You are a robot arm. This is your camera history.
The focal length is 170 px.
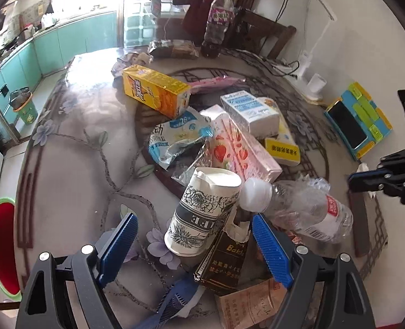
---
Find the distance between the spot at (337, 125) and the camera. Approx. 0.417 m.
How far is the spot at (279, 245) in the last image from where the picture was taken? Approx. 0.074 m.
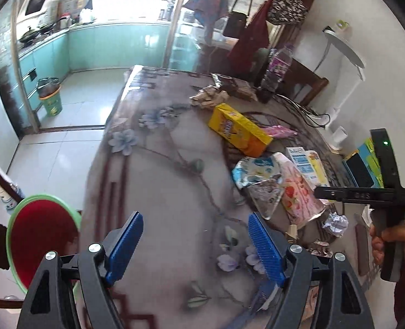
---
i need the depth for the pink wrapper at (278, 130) Approx. 0.415 m.
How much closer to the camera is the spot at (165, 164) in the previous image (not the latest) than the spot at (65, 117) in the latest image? 0.983 m.
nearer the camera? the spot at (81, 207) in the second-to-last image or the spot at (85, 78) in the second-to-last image The spot at (81, 207) in the second-to-last image.
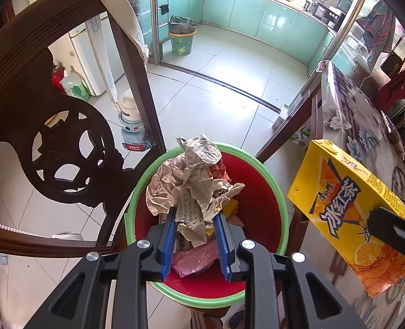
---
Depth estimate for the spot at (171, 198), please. Approx. 0.110 m.
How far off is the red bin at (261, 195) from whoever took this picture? Approx. 0.273 m.
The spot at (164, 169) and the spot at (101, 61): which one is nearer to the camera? The spot at (164, 169).
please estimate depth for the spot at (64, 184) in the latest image Approx. 0.204 m.
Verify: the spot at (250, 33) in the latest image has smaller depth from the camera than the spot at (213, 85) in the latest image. No.
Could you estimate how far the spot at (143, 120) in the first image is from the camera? Approx. 0.266 m.
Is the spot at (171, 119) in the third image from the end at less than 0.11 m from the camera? No.
